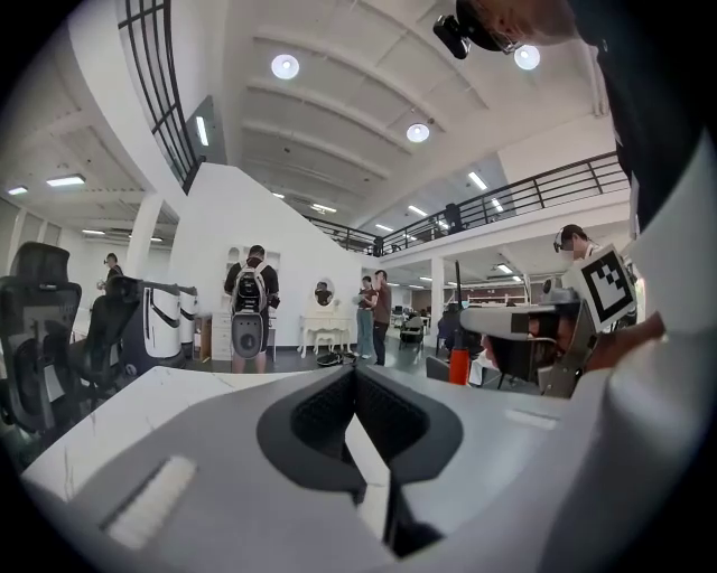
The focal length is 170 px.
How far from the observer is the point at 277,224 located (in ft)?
10.316

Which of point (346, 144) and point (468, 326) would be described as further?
point (346, 144)

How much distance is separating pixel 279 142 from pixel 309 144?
1039 mm

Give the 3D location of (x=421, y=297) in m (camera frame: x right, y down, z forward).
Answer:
(2.895, 0.561, 7.269)

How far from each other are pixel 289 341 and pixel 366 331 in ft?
5.136

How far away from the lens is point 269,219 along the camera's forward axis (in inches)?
120.34

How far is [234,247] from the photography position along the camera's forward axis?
8.500 ft

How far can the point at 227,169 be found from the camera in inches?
101.24

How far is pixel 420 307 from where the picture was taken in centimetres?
725.3

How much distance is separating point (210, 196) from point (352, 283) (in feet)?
11.785

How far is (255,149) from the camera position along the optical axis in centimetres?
433.4

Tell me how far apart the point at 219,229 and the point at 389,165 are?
6.087 metres

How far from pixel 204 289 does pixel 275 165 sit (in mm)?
5436

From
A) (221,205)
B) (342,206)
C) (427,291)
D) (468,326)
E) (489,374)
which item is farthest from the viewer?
(342,206)

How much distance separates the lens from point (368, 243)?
6325 mm

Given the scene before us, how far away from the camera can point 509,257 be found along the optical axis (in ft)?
13.344

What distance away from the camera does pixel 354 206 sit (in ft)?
26.929

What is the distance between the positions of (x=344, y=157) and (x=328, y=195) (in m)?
2.401

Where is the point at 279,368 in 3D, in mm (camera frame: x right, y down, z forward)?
(-1187, 1296, 2310)

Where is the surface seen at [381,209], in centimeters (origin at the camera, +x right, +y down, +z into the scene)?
(104.3, -319.8, 682.4)

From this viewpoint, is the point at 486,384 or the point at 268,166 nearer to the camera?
the point at 486,384

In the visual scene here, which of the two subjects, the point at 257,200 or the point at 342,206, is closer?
the point at 257,200

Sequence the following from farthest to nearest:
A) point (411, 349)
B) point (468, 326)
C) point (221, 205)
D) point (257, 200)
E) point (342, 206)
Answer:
point (342, 206) > point (411, 349) > point (257, 200) > point (221, 205) > point (468, 326)
